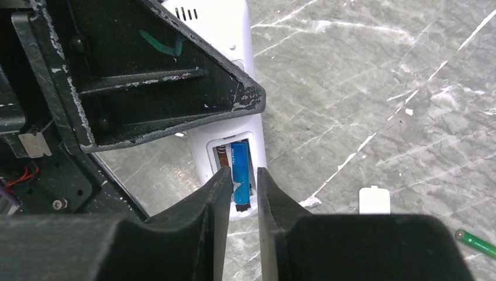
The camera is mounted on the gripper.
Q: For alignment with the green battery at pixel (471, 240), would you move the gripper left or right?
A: Right
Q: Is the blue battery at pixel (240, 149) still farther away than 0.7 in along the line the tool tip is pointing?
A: No
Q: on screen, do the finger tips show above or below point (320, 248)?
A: Above
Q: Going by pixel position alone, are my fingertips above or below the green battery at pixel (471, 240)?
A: Above
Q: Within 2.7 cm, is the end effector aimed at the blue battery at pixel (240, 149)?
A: Yes
